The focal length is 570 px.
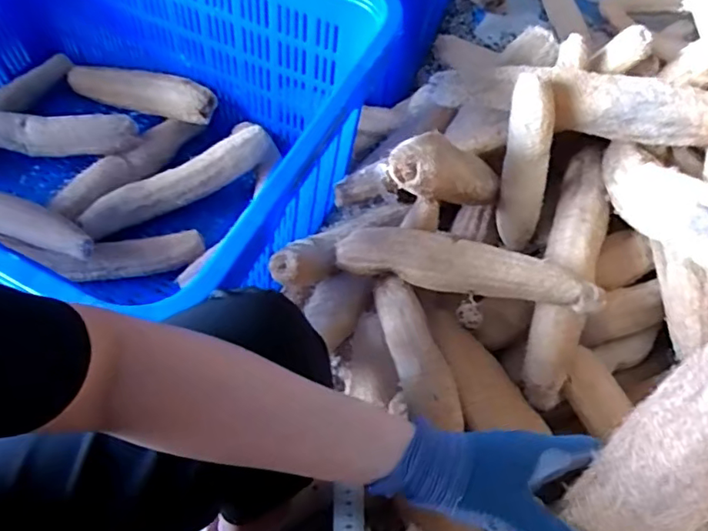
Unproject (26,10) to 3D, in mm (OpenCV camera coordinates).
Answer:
(-648, -504, 1118)

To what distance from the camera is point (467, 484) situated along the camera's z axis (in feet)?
1.132

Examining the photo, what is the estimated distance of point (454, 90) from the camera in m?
0.867

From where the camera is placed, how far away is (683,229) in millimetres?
717

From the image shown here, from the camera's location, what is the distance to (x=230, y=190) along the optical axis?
3.271ft

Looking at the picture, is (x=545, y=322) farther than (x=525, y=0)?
No

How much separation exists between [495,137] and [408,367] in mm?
415

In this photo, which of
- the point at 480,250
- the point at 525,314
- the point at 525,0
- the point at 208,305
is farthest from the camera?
the point at 525,0

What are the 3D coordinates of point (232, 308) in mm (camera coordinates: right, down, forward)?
(-101, 35, 468)

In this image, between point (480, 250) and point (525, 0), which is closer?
point (480, 250)

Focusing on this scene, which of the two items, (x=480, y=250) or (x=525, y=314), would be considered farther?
(x=525, y=314)

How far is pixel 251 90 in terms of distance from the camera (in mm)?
1015

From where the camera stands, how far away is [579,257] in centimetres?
80.3

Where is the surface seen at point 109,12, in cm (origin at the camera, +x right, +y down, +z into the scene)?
(-44.0, -45.6, 101.9)

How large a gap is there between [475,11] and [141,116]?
80.4cm

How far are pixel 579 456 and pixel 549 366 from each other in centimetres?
37.9

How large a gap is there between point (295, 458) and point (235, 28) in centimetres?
75.5

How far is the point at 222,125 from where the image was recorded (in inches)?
42.62

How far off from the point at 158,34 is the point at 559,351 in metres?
0.871

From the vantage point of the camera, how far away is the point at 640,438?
12.99 inches

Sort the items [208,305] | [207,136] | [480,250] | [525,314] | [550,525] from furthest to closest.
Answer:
1. [207,136]
2. [525,314]
3. [480,250]
4. [208,305]
5. [550,525]

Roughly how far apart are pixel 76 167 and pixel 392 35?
2.209ft

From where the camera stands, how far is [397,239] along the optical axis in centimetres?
75.7
